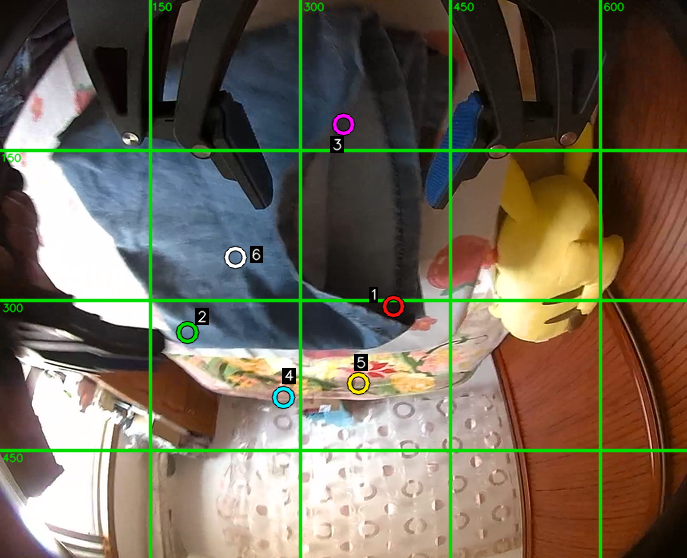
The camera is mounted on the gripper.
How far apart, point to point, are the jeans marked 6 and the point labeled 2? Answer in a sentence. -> The point labeled 2 lies at a distance from the jeans marked 6 of about 10.8 centimetres.
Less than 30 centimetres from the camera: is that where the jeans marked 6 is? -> yes
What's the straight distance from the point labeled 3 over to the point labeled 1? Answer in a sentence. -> The direct distance between the point labeled 3 and the point labeled 1 works out to 12.7 centimetres.
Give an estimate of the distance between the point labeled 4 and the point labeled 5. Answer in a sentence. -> The 3D distance between the point labeled 4 and the point labeled 5 comes to 48.8 centimetres.
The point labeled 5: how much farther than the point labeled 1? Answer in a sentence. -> Behind the point labeled 1, at a greater camera distance, sits the point labeled 5, by 97.3 centimetres.
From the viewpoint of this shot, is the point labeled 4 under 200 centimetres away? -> yes
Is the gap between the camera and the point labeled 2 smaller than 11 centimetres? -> no
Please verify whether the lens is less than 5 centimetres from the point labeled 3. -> no
